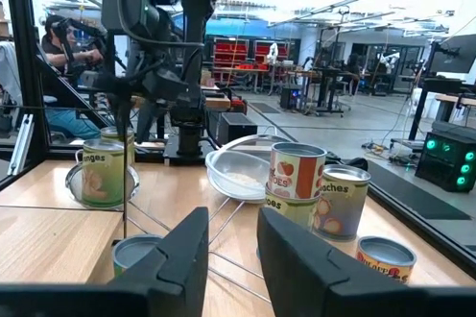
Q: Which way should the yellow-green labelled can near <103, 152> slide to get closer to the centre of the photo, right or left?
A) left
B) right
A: B) right
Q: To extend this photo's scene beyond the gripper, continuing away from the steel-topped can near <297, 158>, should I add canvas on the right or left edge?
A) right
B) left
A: B) left
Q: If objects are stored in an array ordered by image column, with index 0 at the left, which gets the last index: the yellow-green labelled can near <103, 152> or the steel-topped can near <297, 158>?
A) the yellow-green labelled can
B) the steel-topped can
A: B) the steel-topped can
